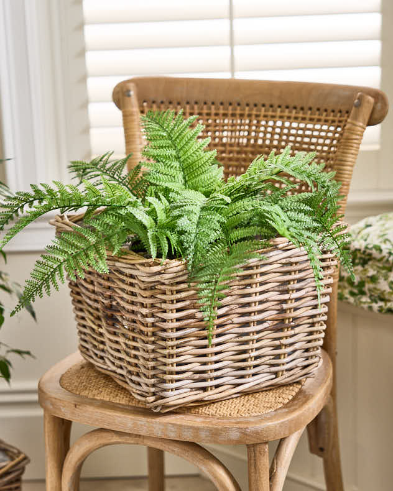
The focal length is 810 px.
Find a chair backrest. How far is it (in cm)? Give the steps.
Position in the image: (260, 118)
Edges: (113, 99), (382, 120)
Span in pixels = sqrt((382 - 113)^2 + (120 - 99)^2) = 270 px
Physical span: about 48.5 cm
Distance from the camera = focal length * physical span / span in pixels = 810 * 48.5 / 270 = 145.5 cm
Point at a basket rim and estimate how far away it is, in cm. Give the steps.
Position in the image: (138, 258)
Edges: (56, 231), (332, 256)
Span in pixels = sqrt((332 - 56)^2 + (256 - 231)^2) = 277 px
Physical span: about 36.2 cm
Distance from the camera = focal length * physical span / span in pixels = 810 * 36.2 / 277 = 105.9 cm
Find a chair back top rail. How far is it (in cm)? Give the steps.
Position in the image: (254, 93)
Edges: (114, 87), (387, 100)
Span in pixels = sqrt((387 - 114)^2 + (100 - 87)^2) = 273 px
Physical span: about 49.3 cm
Distance from the camera = focal length * physical span / span in pixels = 810 * 49.3 / 273 = 146.3 cm
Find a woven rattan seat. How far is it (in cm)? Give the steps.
Position in the image: (119, 394)
Edges: (61, 383), (287, 402)
Span in pixels = sqrt((287 - 61)^2 + (402 - 383)^2) = 227 px
Physical span: about 31.7 cm
Distance from the camera = focal length * physical span / span in pixels = 810 * 31.7 / 227 = 113.1 cm
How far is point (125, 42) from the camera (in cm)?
169.5
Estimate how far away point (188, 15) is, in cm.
167.9
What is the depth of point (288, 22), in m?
1.676
